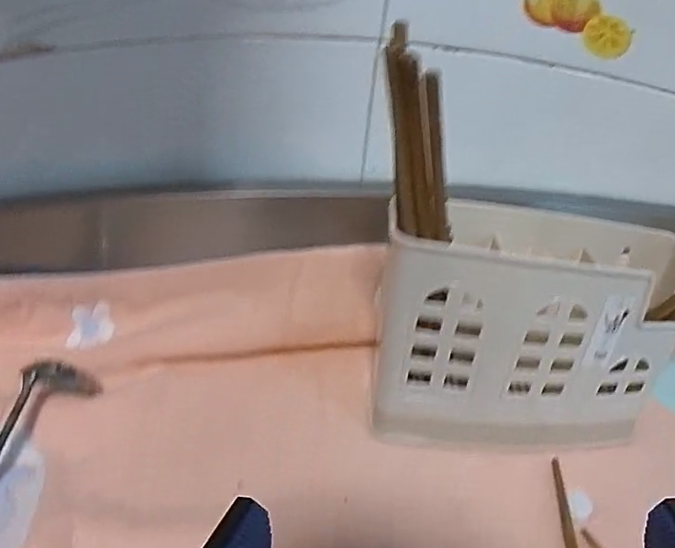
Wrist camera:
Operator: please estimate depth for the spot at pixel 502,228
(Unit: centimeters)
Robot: approximately 33.8 centimeters
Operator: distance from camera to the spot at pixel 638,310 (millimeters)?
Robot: approximately 290 millimeters
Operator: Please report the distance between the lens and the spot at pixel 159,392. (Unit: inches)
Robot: approximately 14.7 inches
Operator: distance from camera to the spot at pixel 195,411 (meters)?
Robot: approximately 0.362 meters
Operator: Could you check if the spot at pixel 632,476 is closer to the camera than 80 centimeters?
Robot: yep
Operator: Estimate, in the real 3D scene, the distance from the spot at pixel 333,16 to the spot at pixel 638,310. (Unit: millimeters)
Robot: approximately 277 millimeters
